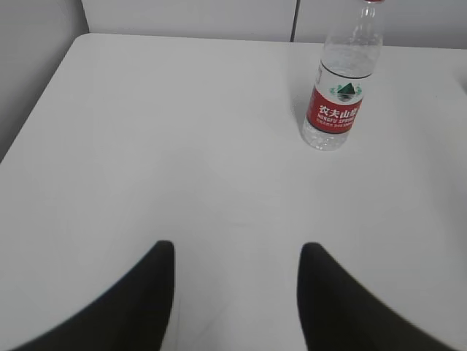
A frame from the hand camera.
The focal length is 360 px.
The lateral offset of the bottle at (352, 47) from the gripper fingertips is 12.5 cm to the right.
In the eye-in-hand camera, the up/down gap between the gripper's aim and the bottle at (352, 47) is 5.3 cm up.
The gripper's remaining advance to be level with the bottle at (352, 47) is 31.5 cm.
